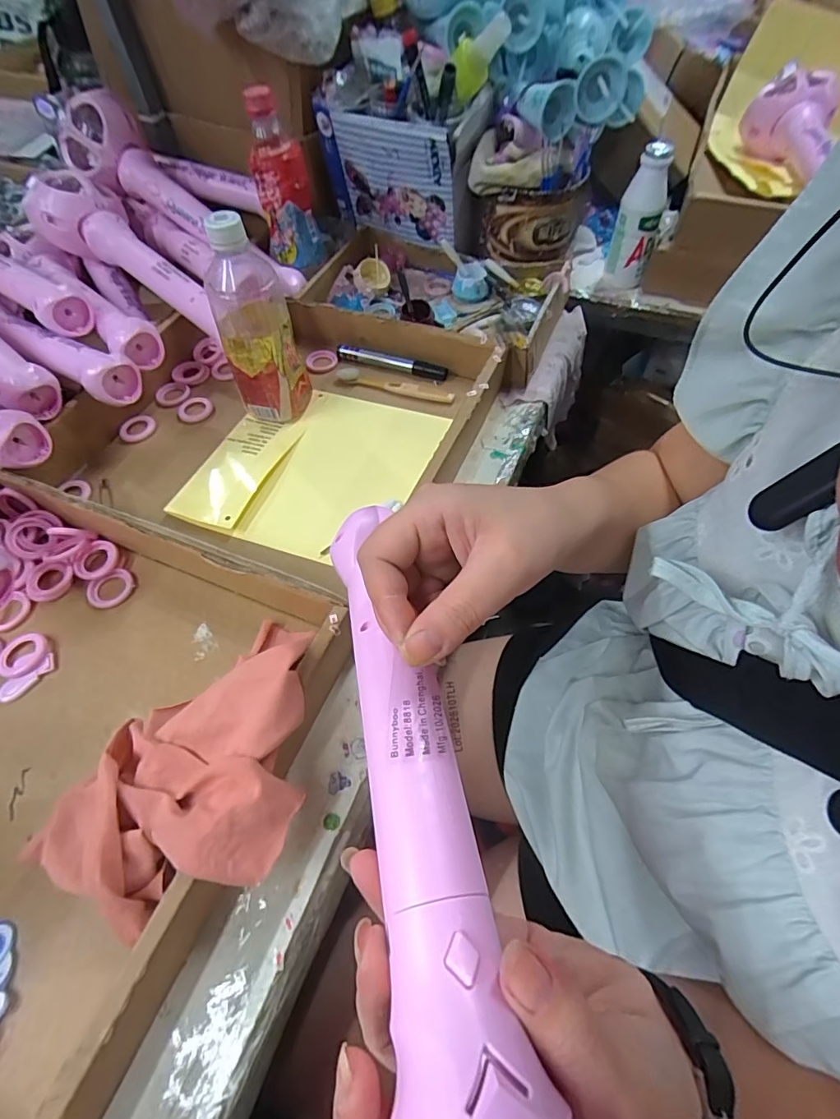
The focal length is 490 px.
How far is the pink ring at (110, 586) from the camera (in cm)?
42.3
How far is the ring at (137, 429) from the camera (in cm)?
53.3
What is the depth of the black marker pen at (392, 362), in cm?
57.3
